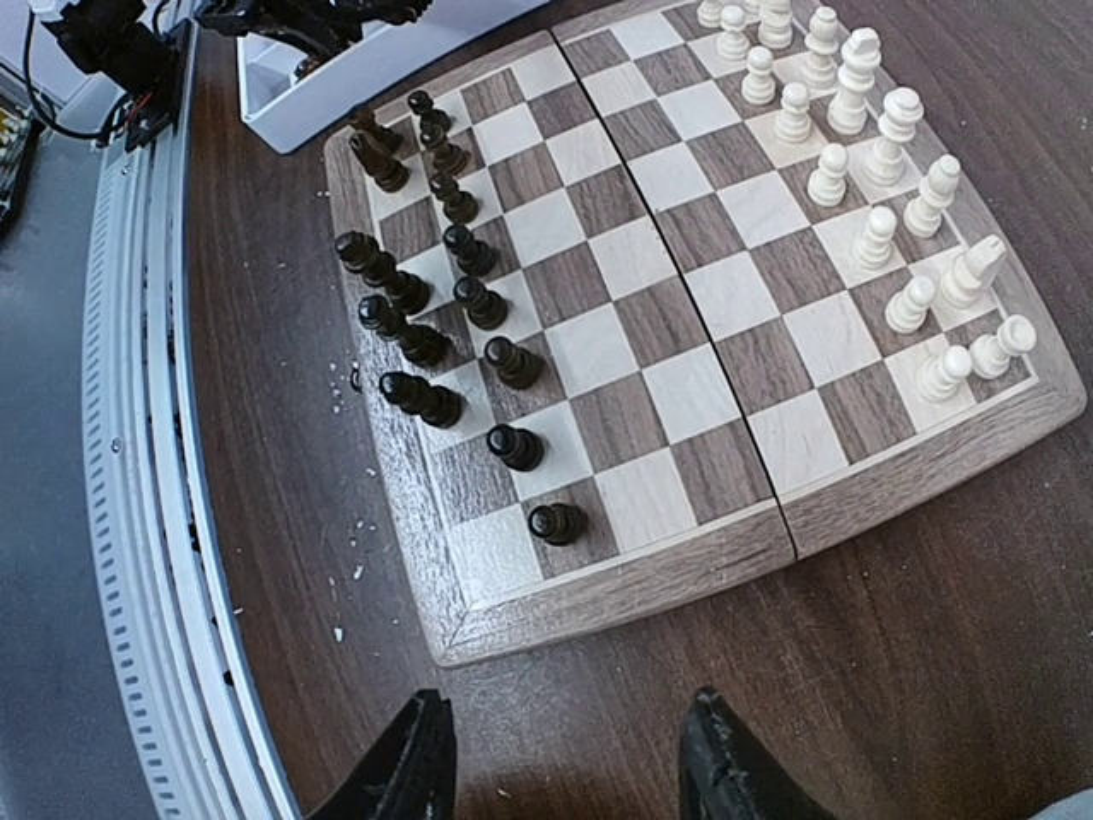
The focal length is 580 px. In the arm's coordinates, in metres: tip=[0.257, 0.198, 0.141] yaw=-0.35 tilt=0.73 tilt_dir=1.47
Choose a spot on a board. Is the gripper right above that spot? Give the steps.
Board: pixel (730, 417)
Where the gripper would land: (639, 635)
Offset right in the image ≈ 0.039 m
Offset up in the image ≈ 0.078 m
Image right, in the arm's axes = (cos(yaw), sin(yaw)) = (cos(-0.35), sin(-0.35)) = (0.939, -0.343)
Image up, in the arm's axes = (-sin(yaw), cos(yaw)) = (0.343, 0.939)
Move = offset right × image right + offset up × image up = 0.039 × (0.939, -0.343) + 0.078 × (0.343, 0.939) = (0.063, 0.060) m
New position = tip + move = (0.257, 0.198) + (0.063, 0.060) = (0.320, 0.258) m
Distance to move = √(0.063² + 0.060²) = 0.087 m
Lined up (within 0.02 m)? 0.087 ≥ 0.02, so no
